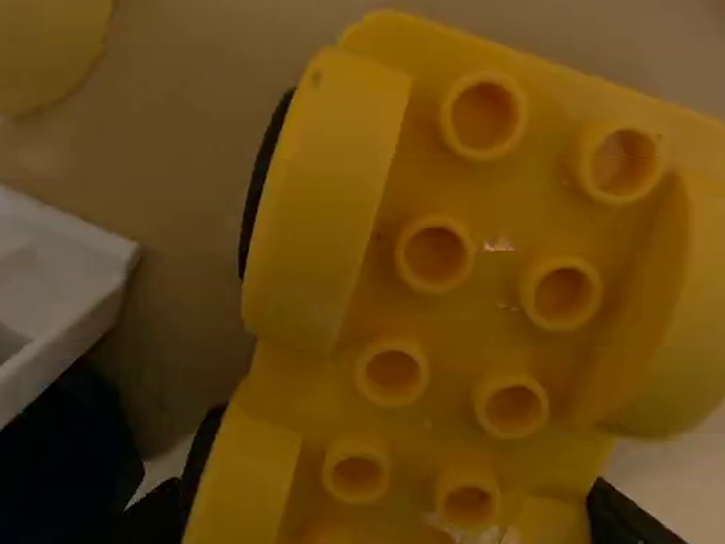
What distance separates the dark blue block at 29,490 from the camera? (Unit: millimeters) -> 75 mm
How far off is the point at 319,483 from whoever took this picture? (Unit: millimeters) -> 72 mm
Where along the depth axis is the point at 178,468, counting from the camera? (Unit: millimeters) -> 104 mm
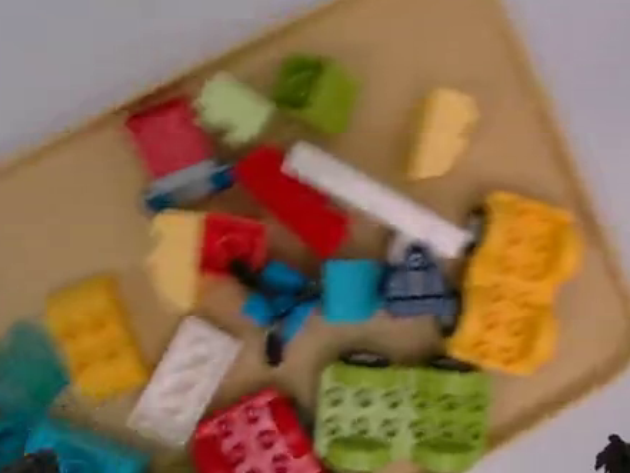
What distance separates the point at 89,230 from the camera? (Unit: millimeters) -> 308 mm
How far off is the yellow brick at 95,339 from whoever took this picture? (Unit: millimeters) -> 291 mm
Where along the depth axis is the point at 397,159, counting from the camera? (Unit: millimeters) -> 322 mm
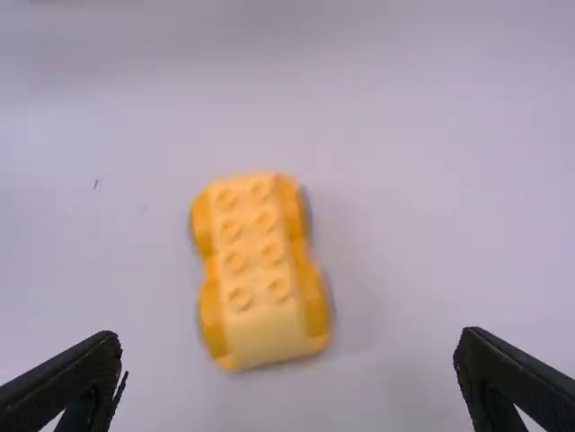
What distance separates the point at 334,312 from the camera? (Unit: millimeters) -> 170 mm
How far off is the point at 376,226 from whoever took this picture? (Unit: millimeters) -> 190 mm
Where along the depth axis is the studs at 272,254, counting from the camera? (Unit: millimeters) -> 144 mm
